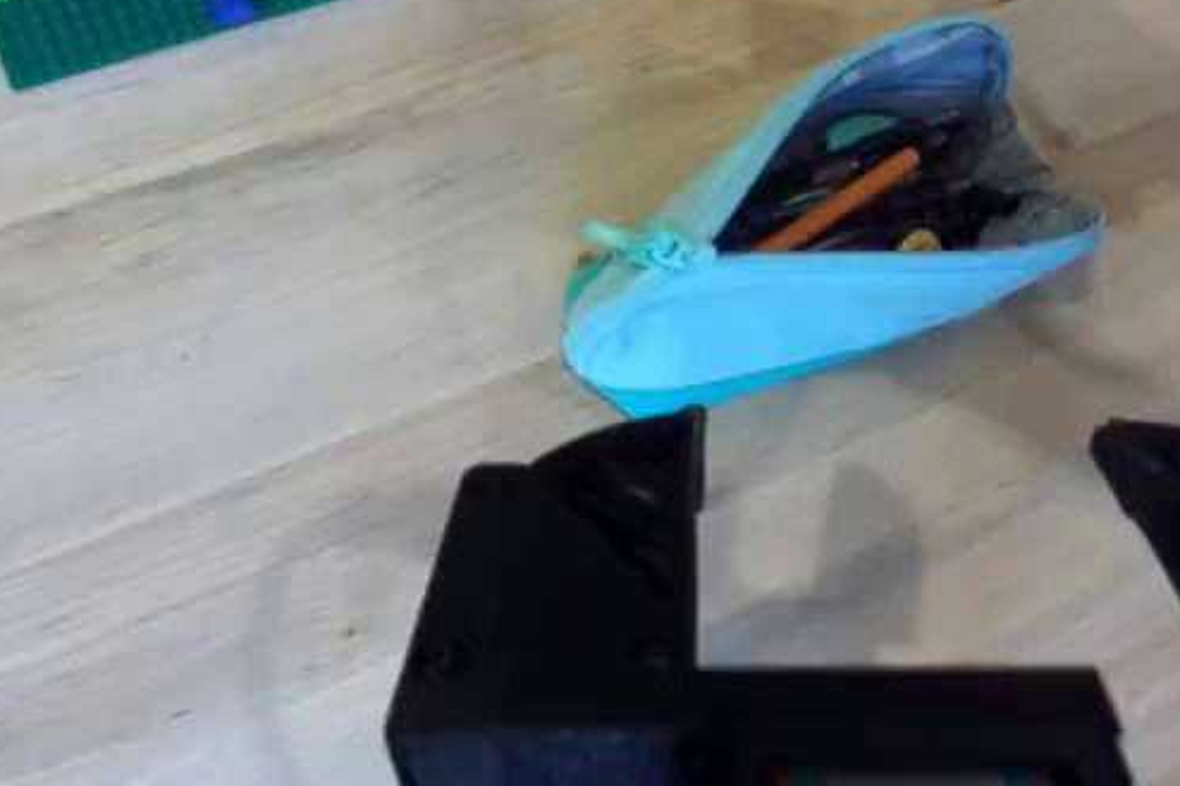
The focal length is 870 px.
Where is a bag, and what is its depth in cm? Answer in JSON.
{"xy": [698, 323], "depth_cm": 34.0}
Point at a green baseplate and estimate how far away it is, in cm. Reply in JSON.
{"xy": [108, 5], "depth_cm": 38.2}
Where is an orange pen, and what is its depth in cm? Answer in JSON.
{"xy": [899, 166], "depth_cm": 38.5}
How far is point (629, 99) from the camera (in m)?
0.422
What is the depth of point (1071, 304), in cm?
44.3
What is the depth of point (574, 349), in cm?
35.3
